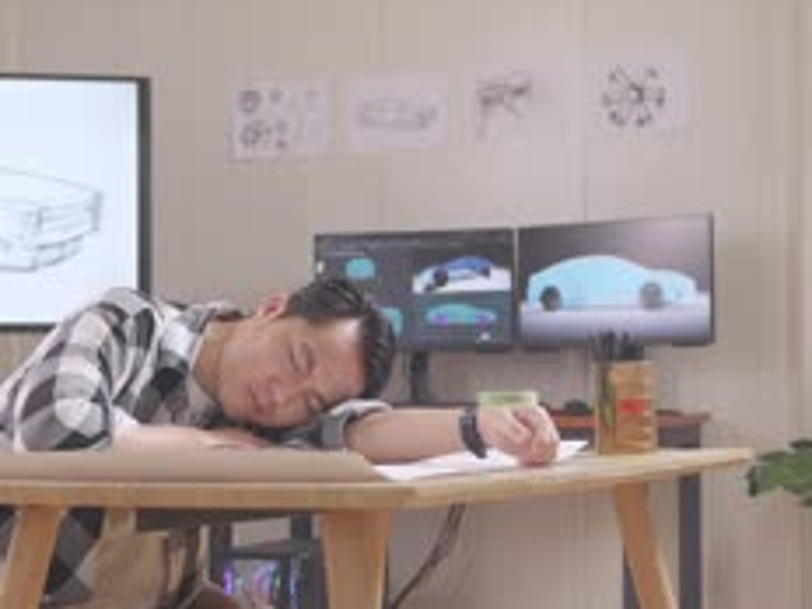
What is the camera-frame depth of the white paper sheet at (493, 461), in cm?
217.2
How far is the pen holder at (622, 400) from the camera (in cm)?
253.5
